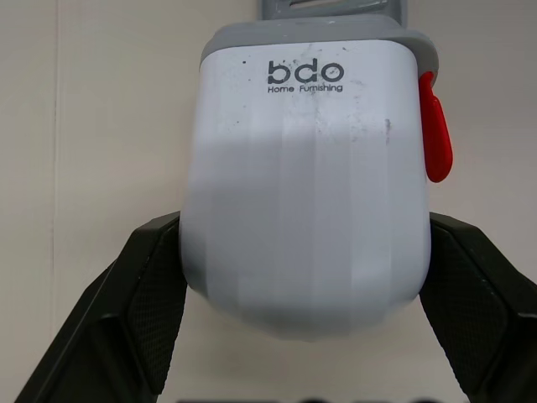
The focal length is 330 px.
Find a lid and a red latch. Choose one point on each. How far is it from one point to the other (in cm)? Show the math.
Lid: pixel (364, 27), depth ~ 8.4 cm
Red latch: pixel (437, 143), depth ~ 9.0 cm
Difference across the image ~ 3.6 cm
Depth difference = 9.0 - 8.4 = 0.6 cm
Distance = sqrt(difference across the image**2 + depth difference**2) = sqrt(3.6**2 + 0.6**2) = 3.6 cm
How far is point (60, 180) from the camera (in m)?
0.15
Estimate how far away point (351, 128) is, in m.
0.07
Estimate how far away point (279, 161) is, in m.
0.07
